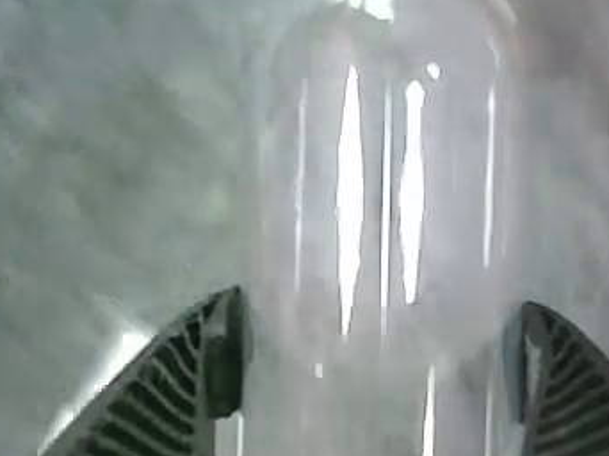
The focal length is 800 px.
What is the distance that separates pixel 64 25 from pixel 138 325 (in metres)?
0.08

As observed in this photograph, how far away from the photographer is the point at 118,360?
217 mm

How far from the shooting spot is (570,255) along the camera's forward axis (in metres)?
0.21

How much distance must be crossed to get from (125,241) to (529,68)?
0.393ft

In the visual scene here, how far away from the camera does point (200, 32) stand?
0.723ft

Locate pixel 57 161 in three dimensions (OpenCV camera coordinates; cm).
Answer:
(-6.4, -1.8, 22.0)

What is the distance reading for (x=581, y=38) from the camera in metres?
0.22

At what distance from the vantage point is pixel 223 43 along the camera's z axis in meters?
0.22

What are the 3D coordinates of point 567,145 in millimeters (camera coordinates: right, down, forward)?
(73, -23, 218)

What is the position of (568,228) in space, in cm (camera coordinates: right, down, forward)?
(7.3, 0.0, 21.6)

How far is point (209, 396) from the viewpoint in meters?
0.11

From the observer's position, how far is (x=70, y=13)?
222 millimetres

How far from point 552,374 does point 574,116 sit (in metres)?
0.12

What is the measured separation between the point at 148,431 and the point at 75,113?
13.7 centimetres

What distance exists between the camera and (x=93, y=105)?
0.723 feet

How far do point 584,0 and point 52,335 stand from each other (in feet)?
0.56

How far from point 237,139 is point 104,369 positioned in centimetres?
6.9

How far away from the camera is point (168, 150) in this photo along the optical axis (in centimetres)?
21.9
